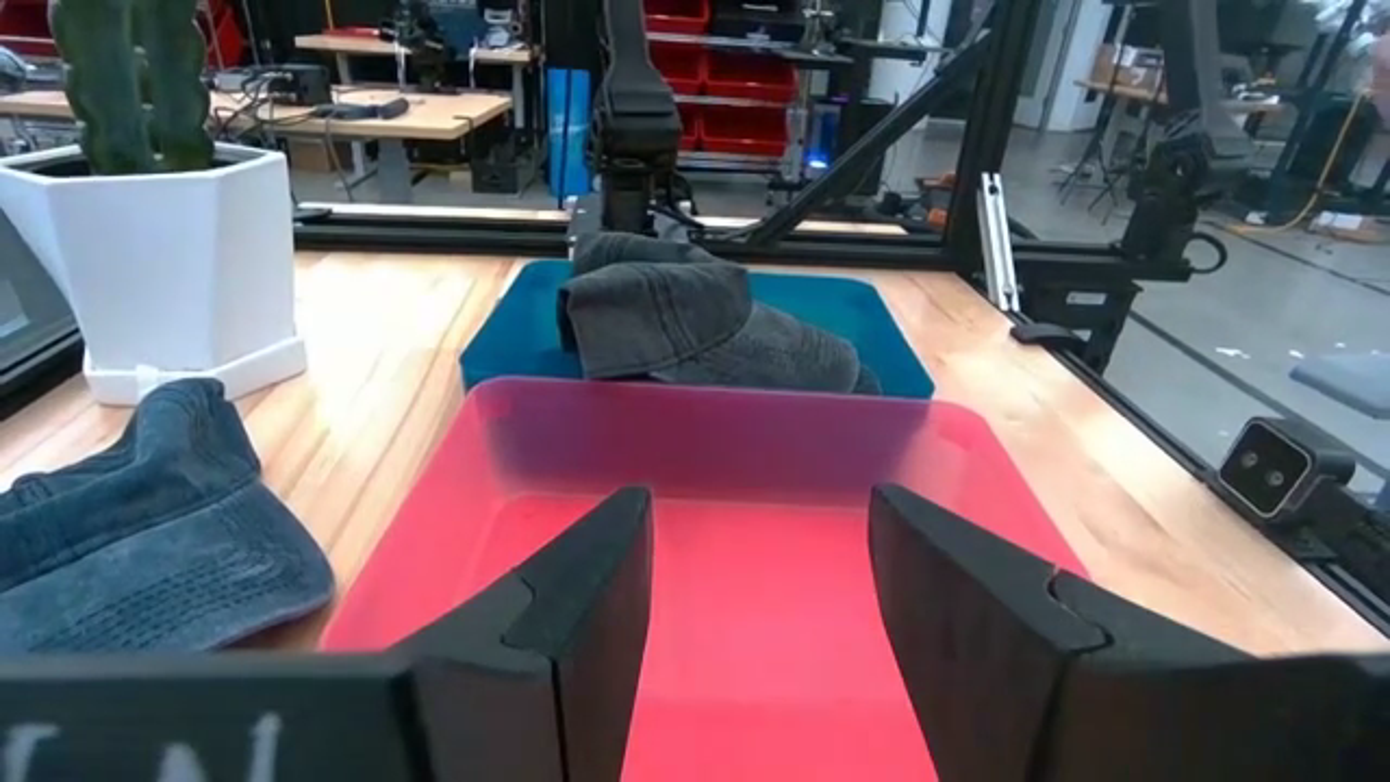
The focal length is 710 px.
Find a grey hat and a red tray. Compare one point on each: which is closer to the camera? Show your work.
Grey hat: pixel (663, 322), depth ~ 35.4 cm
Red tray: pixel (754, 77), depth ~ 355.3 cm
Depths: 35.4 < 355.3
Closer: grey hat
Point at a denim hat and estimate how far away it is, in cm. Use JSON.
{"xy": [161, 557], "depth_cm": 27.1}
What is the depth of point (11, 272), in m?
0.48
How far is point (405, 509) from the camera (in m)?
0.26
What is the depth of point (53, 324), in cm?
50.2
